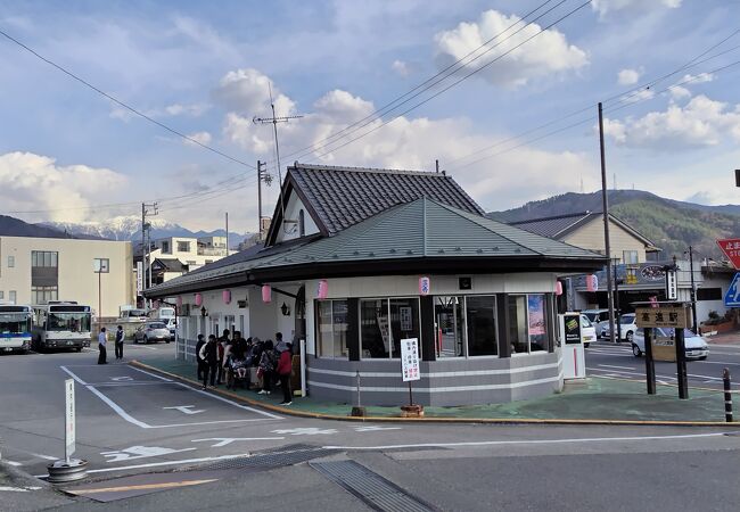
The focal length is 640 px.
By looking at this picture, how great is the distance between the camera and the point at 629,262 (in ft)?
184

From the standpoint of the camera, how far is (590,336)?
34438 mm

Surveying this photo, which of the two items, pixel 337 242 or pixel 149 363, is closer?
pixel 337 242

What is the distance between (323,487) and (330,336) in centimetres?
854

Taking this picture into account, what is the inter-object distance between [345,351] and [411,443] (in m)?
5.43

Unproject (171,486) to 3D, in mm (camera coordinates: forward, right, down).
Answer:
(8031, -2483, 2881)

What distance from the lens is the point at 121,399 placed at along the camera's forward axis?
18.2 meters

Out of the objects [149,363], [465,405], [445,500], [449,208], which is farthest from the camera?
[149,363]

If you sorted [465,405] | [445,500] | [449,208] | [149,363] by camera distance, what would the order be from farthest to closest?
[149,363], [449,208], [465,405], [445,500]

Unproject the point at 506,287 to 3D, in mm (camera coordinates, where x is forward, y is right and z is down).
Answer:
(15406, 3262, 751)

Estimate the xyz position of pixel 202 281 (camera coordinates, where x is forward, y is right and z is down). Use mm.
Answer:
(22375, -5847, 892)

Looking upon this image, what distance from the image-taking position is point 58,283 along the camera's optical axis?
66.2 m

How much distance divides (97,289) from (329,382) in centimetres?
5974

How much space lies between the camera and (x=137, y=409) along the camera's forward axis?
53.7ft

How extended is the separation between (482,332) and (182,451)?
25.0 ft

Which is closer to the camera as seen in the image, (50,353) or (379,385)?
(379,385)

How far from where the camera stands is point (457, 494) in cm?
727

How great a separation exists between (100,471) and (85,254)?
64.7 m

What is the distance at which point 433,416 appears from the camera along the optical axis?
534 inches

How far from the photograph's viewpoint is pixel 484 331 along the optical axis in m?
15.3

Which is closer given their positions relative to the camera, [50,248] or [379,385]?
[379,385]

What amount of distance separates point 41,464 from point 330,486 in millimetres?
5232

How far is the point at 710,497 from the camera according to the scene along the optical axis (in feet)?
23.4
